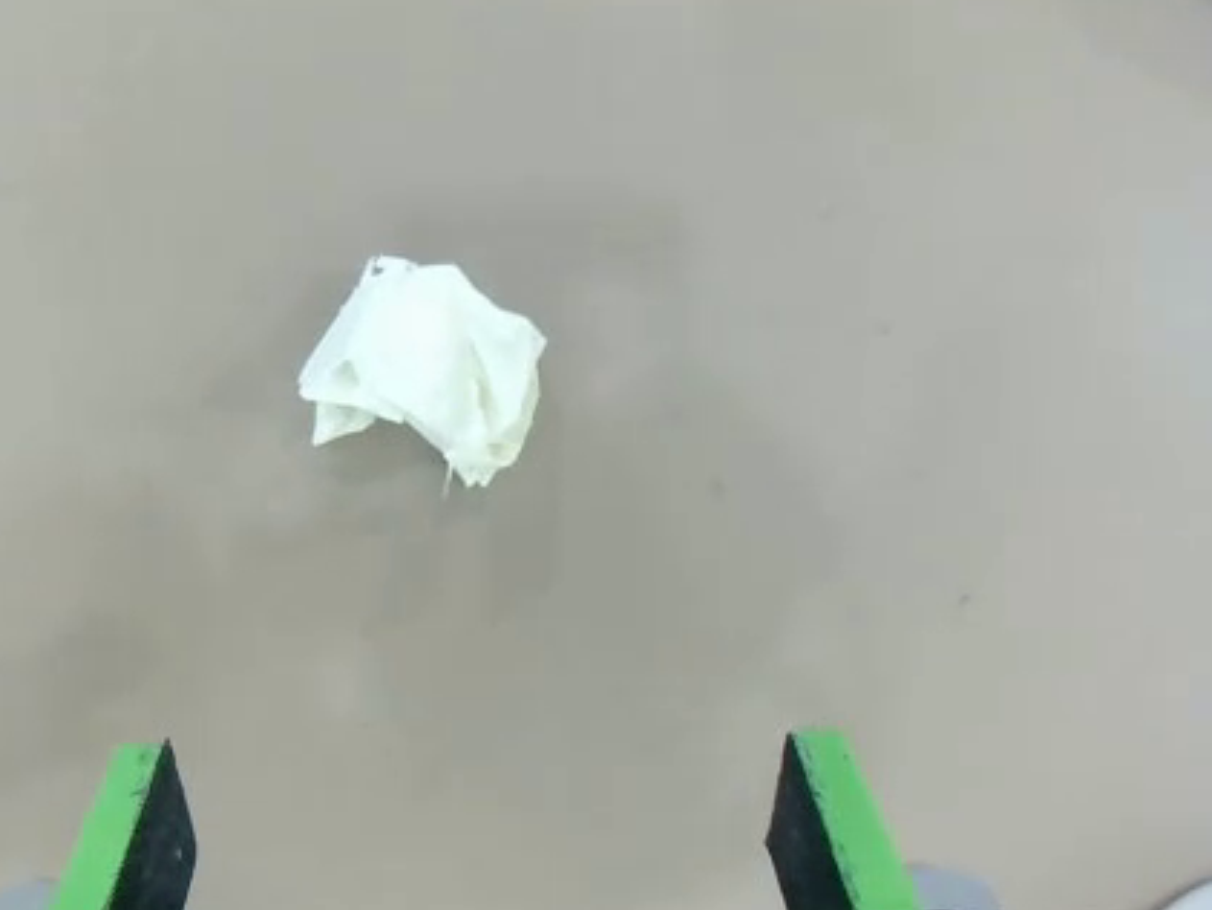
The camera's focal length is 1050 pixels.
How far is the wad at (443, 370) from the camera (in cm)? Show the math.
True size ≈ 6.0 cm
Endpoints: (321, 338), (540, 397)
Size in the image = √((540 − 321)² + (397 − 338)²) = 227 px
Distance = focal length × true size / size in the image = 1050 × 6.0 / 227 = 27.8 cm
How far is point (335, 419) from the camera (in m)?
0.281
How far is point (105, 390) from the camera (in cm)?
29.3
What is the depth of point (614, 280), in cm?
29.2
